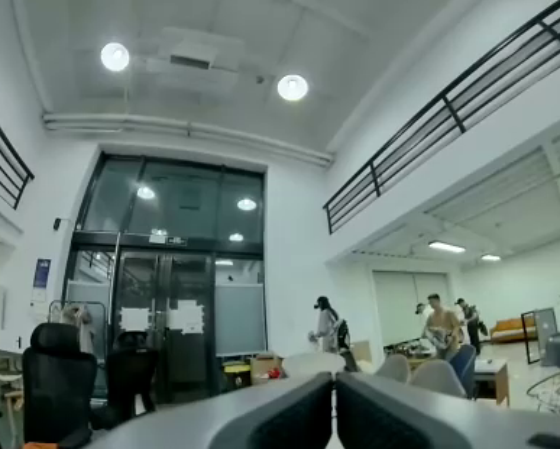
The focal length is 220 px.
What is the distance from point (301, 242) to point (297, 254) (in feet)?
0.857

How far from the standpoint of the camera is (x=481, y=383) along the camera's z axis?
1.081 meters

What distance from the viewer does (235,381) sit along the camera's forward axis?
9.287ft

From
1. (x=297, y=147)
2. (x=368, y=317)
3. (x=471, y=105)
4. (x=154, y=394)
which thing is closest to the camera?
(x=471, y=105)

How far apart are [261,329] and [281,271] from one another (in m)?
1.086

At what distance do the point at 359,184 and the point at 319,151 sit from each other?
68.41 inches

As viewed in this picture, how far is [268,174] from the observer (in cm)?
468.1

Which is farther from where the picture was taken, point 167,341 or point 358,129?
point 358,129

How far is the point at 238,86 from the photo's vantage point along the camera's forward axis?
4220 mm

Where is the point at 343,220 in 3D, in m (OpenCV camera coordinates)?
(1.183, -0.089, 4.010)

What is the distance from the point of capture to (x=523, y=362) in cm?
177.5

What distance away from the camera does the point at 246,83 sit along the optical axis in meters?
4.166

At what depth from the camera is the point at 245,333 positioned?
3.481m

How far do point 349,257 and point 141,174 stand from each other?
4.507 m

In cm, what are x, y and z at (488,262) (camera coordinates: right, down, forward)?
(585.2, 86.9, 435.6)

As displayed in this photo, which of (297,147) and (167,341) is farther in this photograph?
(297,147)

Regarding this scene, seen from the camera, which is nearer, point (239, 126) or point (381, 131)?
point (381, 131)

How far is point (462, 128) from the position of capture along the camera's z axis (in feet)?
5.987

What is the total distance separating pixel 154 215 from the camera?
3.992 meters

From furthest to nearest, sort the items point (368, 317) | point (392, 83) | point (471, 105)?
point (368, 317) → point (392, 83) → point (471, 105)

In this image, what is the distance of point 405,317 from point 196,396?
461.1 centimetres

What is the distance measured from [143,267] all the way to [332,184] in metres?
3.925

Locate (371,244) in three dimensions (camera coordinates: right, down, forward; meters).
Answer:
(1.726, 0.343, 3.907)
